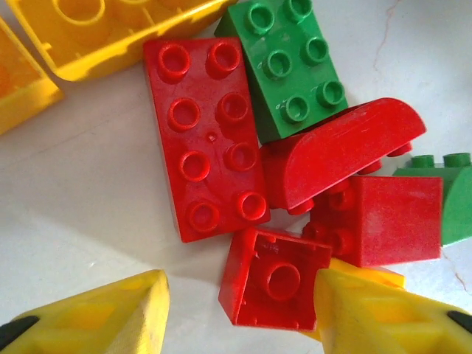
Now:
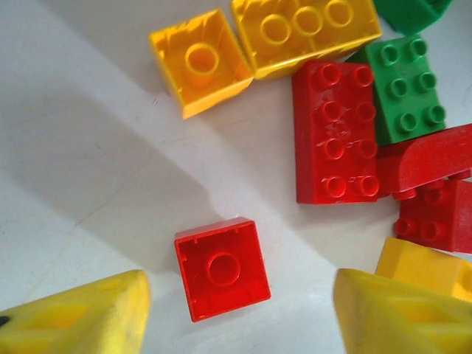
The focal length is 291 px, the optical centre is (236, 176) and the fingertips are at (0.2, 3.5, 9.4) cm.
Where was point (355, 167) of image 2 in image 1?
[231, 184]
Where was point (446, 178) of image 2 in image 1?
[349, 177]
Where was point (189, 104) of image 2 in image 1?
out of view
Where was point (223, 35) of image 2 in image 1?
out of view
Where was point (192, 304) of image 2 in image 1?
out of view
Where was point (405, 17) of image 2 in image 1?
out of view
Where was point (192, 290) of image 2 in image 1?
out of view
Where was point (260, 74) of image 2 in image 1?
[71, 73]
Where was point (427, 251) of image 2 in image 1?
[340, 264]
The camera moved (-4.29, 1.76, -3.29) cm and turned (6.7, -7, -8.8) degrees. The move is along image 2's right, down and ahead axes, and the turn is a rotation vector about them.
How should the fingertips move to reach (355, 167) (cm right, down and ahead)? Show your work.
Match in image 1: (231, 184)
Lens distortion: small
Without the rotation = (231, 184) rotated by (-6.7, 7, 8.8) degrees = (263, 220)
Shift in x = 263 - 355 = -92 px
Pixels from centre = 263 - 236 = 27 px
Depth = (focal length × move right - pixels from centre × move ahead) / shift = (291 × (-4.29) - 27 × (-3.29)) / (-92) = (-1248.39 - (-88.83)) / (-92) = -1159.56 / (-92) = 12.6 cm
Right of the camera = (x - centre x) × depth / focal length = (355 - 236) × 12.6 / 291 = 5.2 cm
Down from the camera = (y - centre y) × depth / focal length = (167 - 176) × 12.6 / 291 = -0.4 cm
From the fingertips = (right, down, depth) - fingertips = (5.2, -0.4, 12.6) - (0.2, 3.5, 9.4) = (5.0, -3.9, 3.2) cm
Between the fingers? no
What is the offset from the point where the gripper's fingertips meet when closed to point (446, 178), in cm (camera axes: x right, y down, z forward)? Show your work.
Match in image 1: (349, 177)
Lens distortion: small
Without the rotation = (349, 177) rotated by (-6.7, 7, 8.8) degrees = (389, 234)
Shift in x = 389 - 446 = -57 px
Pixels from centre = 389 - 236 = 153 px
Depth = (focal length × move right - pixels from centre × move ahead) / shift = (291 × (-4.29) - 153 × (-3.29)) / (-57) = (-1248.39 - (-503.37)) / (-57) = -745.02 / (-57) = 13.1 cm
Right of the camera = (x - centre x) × depth / focal length = (446 - 236) × 13.1 / 291 = 9.5 cm
Down from the camera = (y - centre y) × depth / focal length = (178 - 176) × 13.1 / 291 = 0.1 cm
From the fingertips = (right, down, depth) - fingertips = (9.5, 0.1, 13.1) - (0.2, 3.5, 9.4) = (9.3, -3.4, 3.7) cm
Between the fingers? no
